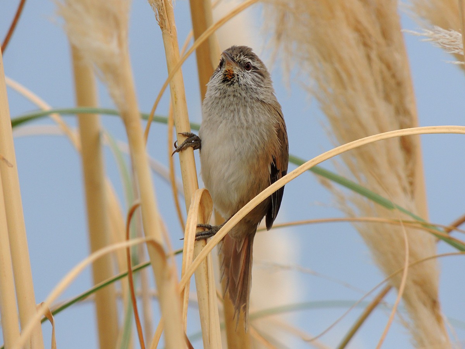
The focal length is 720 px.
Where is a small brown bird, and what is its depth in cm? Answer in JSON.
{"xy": [240, 158], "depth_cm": 34.9}
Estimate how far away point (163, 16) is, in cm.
24.4
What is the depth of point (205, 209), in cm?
26.3
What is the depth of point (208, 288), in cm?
24.4
